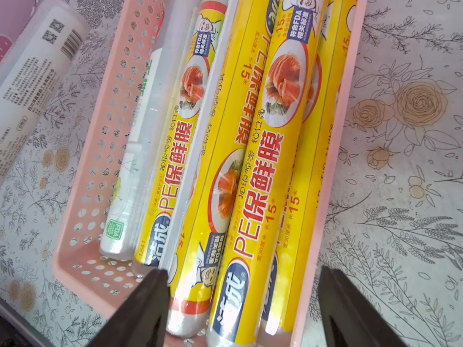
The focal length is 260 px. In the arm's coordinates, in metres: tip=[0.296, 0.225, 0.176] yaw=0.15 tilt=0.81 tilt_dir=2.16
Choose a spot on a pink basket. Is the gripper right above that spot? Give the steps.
Pink basket: pixel (100, 279)
Where the gripper would land: (305, 247)
Offset right in the picture ≈ -0.205 m
Offset up in the picture ≈ -0.038 m
Picture right, in the arm's axes = (cos(yaw), sin(yaw)) = (cos(0.15), sin(0.15)) = (0.989, 0.149)
Picture up, in the arm's axes = (-sin(yaw), cos(yaw)) = (-0.149, 0.989)
Move = offset right · picture right + offset up · picture up = -0.205 · (0.989, 0.149) + (-0.038) · (-0.149, 0.989) = (-0.197, -0.068) m
Target = tip + move = (0.296, 0.225) + (-0.197, -0.068) = (0.099, 0.157) m
Length of the move = √((-0.197)² + (-0.068)²) = 0.208 m
Lined up (within 0.02 m)? 0.208 ≥ 0.02, so no
